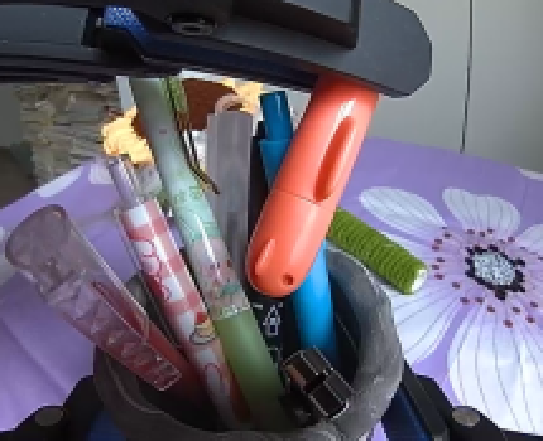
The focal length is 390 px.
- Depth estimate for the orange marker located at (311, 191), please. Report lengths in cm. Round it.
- 8 centimetres
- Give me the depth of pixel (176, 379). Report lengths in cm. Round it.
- 8 centimetres
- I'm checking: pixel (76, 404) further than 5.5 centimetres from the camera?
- yes
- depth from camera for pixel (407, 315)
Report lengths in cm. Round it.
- 21 centimetres
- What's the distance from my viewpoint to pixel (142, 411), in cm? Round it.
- 7 centimetres
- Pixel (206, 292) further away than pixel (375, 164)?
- no
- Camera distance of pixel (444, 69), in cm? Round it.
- 55 centimetres
